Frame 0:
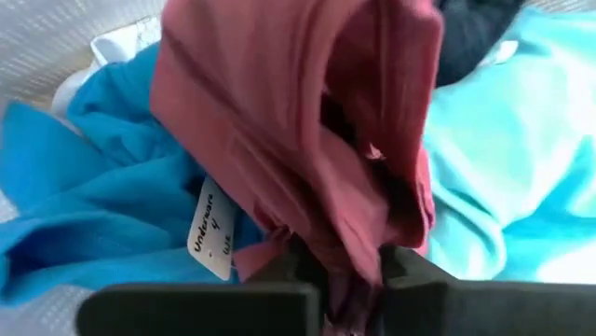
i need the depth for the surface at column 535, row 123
0.171 m

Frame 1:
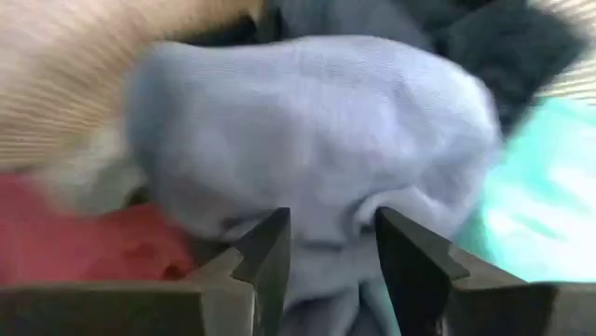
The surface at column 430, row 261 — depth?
0.067 m

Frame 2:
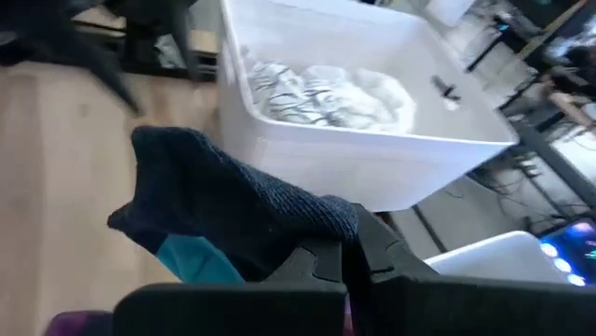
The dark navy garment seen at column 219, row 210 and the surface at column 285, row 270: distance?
0.046 m

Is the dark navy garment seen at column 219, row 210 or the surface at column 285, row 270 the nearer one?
the surface at column 285, row 270

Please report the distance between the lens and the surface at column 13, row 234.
0.315 m

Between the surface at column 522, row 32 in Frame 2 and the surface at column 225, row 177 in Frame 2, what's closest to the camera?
the surface at column 225, row 177 in Frame 2

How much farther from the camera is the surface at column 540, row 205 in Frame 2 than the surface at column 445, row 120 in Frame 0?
2.513 m

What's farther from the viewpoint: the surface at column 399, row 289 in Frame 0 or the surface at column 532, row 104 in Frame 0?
the surface at column 532, row 104 in Frame 0

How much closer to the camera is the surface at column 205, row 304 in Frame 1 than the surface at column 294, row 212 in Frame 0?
0.047 m

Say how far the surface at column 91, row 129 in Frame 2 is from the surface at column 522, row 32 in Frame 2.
3.347 m

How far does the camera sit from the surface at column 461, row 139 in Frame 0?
0.174 m

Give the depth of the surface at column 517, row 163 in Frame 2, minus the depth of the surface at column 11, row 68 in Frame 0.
2.841 m

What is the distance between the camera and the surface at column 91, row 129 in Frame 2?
0.428 m

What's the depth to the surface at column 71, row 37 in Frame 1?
0.183 m

